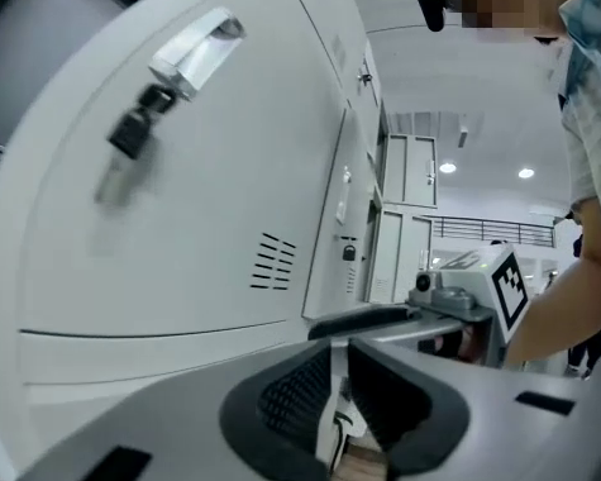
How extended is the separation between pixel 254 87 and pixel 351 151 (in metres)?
0.275

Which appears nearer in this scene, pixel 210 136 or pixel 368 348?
pixel 368 348

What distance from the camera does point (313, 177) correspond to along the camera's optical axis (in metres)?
0.278

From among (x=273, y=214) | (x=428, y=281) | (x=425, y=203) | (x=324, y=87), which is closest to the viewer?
(x=428, y=281)

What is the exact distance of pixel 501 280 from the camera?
10.3cm

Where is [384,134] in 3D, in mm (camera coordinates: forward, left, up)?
(865, -412, 562)

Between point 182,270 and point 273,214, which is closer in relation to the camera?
point 182,270

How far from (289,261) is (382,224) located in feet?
2.148

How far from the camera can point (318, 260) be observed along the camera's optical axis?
0.299 m

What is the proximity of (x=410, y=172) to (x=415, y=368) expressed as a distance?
3.033ft

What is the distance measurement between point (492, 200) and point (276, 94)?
735.1 cm

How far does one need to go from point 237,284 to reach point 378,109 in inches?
30.90

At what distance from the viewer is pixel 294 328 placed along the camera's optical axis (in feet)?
0.854

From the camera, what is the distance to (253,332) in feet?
0.642

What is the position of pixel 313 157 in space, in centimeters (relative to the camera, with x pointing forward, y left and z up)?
(27.3, -1.6, 12.3)

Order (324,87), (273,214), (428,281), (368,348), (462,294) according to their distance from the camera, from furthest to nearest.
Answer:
(324,87)
(273,214)
(428,281)
(462,294)
(368,348)

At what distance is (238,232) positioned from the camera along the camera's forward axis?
0.580ft

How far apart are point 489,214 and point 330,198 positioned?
7018mm

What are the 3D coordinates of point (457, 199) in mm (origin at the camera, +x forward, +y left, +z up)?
(4649, -4793, 1387)

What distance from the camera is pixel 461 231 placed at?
15.149 feet

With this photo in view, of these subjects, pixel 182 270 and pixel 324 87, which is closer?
pixel 182 270

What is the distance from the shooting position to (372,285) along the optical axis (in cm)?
74.2

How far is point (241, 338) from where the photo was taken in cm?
18.1
